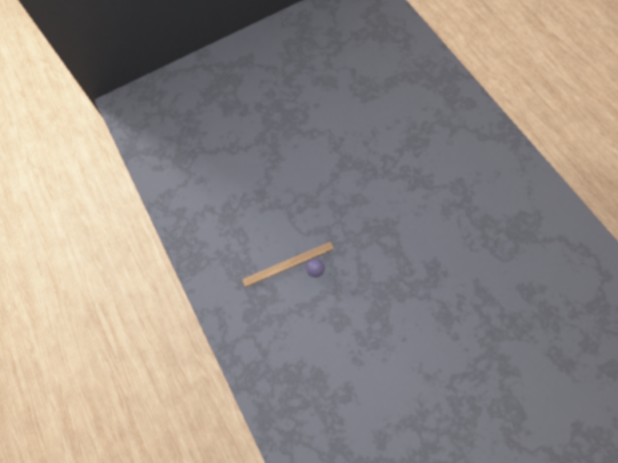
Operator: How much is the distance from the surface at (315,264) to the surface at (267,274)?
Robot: about 11.1 centimetres
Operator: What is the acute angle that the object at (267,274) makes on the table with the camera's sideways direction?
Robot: about 23 deg
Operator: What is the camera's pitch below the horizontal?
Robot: about 65 deg
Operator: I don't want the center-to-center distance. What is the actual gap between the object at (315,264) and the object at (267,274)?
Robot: about 1.3 centimetres
